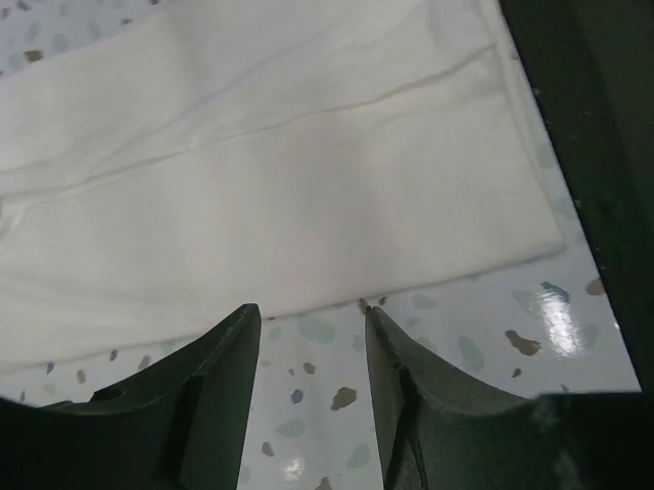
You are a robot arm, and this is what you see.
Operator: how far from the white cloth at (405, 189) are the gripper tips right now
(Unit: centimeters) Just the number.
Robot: 12.3
